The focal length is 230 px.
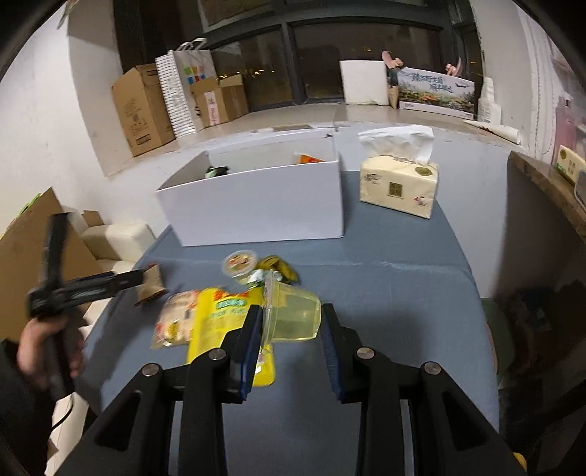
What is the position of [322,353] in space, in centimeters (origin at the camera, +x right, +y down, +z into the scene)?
(3.3, 9.9, 20.7)

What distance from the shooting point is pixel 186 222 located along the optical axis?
34.5 centimetres

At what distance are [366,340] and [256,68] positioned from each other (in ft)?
3.690

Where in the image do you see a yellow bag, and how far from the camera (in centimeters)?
[220,322], 22.8 centimeters

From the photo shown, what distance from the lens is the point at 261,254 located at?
0.332m

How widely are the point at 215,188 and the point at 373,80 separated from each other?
712 millimetres

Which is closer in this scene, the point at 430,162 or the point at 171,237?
the point at 430,162

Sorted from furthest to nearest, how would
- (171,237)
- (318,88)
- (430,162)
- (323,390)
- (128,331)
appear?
(318,88), (171,237), (430,162), (128,331), (323,390)

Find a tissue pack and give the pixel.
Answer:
[399,183]

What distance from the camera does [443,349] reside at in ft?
0.580

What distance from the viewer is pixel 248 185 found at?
28.6 centimetres

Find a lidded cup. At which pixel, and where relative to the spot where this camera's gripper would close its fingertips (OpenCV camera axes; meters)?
[240, 262], offset (-0.063, -0.025, 0.155)

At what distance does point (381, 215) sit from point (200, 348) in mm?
333

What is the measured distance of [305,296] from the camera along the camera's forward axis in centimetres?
11.9

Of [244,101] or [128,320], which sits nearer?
[128,320]

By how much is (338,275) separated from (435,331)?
13.9cm

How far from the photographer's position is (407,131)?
283 mm

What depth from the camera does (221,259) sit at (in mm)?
340

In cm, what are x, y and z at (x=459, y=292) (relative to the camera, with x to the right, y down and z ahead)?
(21.3, 4.8, 21.9)

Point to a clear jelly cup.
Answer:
(293, 311)

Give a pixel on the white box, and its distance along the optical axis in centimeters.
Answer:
(256, 205), 30.7 centimeters

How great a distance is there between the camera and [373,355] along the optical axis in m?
0.071
